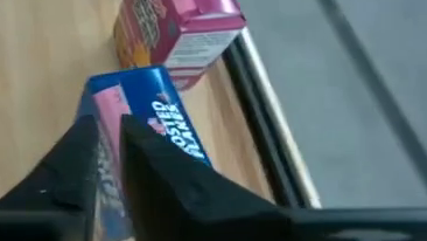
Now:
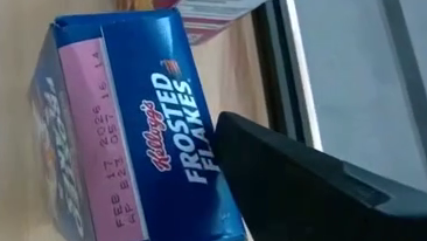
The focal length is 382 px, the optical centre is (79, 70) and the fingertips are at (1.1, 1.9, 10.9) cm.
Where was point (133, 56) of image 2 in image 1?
[139, 93]
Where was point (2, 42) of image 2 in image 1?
[40, 107]
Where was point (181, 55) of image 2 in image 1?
[168, 89]
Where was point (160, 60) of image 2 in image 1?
[156, 93]
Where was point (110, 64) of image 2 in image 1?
[126, 100]
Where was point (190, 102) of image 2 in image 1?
[179, 117]
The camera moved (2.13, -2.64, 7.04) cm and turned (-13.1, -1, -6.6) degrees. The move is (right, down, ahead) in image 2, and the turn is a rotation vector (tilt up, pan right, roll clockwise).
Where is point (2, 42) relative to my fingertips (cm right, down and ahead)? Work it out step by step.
In image 1: (40, 107)
Lens distortion: small
Corrected for the turn = (40, 107) rotated by (13.1, 1, 6.6) degrees = (48, 15)
Shift in x = 48 − 2 = 46 px
Pixels from centre = 48 − 79 = -31 px
Depth = (focal length × move right − pixels from centre × move ahead) / shift = (382 × 2.13 − (-31) × 7.04) / 46 = (813.66 − (-218.24)) / 46 = 1031.9 / 46 = 22.4 cm
Right of the camera = (x − centre x) × depth / focal length = (2 − 79) × 22.4 / 382 = -4.5 cm
Down from the camera = (y − centre y) × depth / focal length = (42 − 70) × 22.4 / 382 = -1.6 cm
Offset = (right, down, depth) − fingertips = (-4.5, -1.6, 22.4) − (1.1, 1.9, 10.9) = (-5.6, -3.5, 11.5) cm
Between the fingers? no
